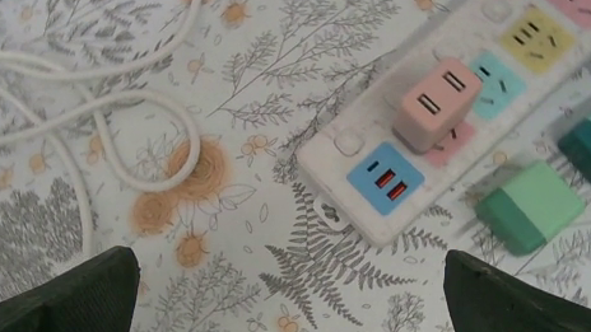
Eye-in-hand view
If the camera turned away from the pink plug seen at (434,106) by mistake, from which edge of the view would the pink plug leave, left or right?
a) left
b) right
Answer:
b) right
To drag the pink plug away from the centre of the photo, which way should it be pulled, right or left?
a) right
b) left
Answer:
a) right
